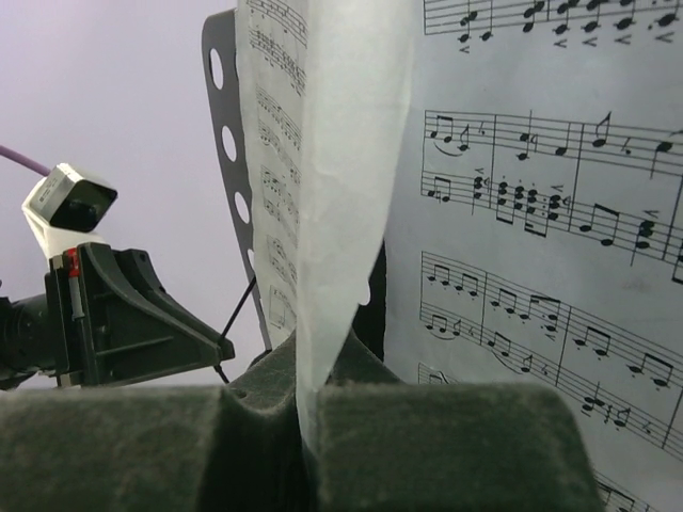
i need the depth for the spot at pixel (606,79)
A) 0.04 m
B) 0.08 m
C) 0.15 m
D) 0.02 m
B

i need the depth for the spot at pixel (52,137)
A) 4.62 m
B) 2.27 m
C) 1.11 m
D) 0.55 m
D

i need the depth for the spot at pixel (171,220)
A) 0.69 m
B) 0.33 m
A

i need the depth for the spot at pixel (190,140)
A) 1.10 m
B) 0.67 m
B

i need the depth for the spot at pixel (588,293)
A) 0.13 m
B) 0.09 m
B

i need the depth for the spot at pixel (538,73)
A) 0.30 m
B) 0.08 m
C) 0.16 m
D) 0.04 m
B

Distance of the spot at pixel (588,293) relative to the spot at pixel (524,355)?
A) 0.03 m
B) 0.06 m
A

